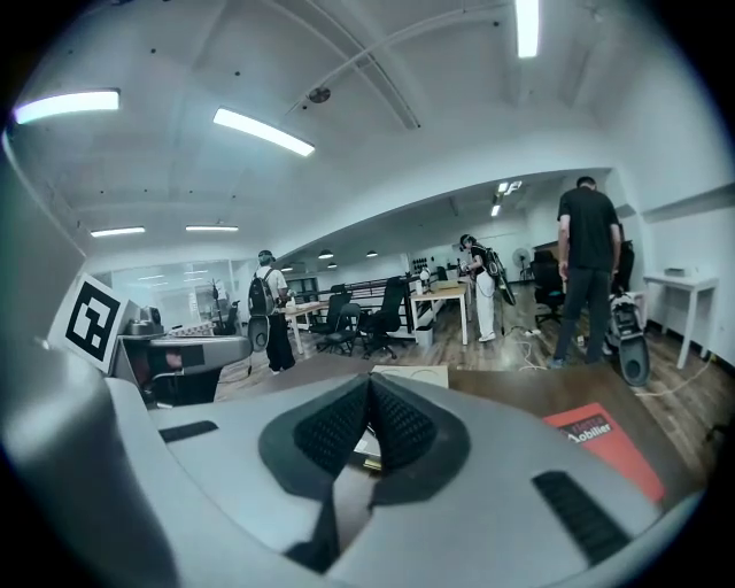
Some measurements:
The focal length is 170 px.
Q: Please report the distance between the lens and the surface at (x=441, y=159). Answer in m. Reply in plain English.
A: Roughly 1.98m from the viewpoint.
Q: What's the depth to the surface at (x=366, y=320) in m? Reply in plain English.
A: 2.31m or so.
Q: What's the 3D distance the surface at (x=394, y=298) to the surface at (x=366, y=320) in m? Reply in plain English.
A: approx 0.54m
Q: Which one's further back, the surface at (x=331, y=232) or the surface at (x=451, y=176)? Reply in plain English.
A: The surface at (x=331, y=232) is further away.
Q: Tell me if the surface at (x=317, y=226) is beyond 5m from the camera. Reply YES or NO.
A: NO
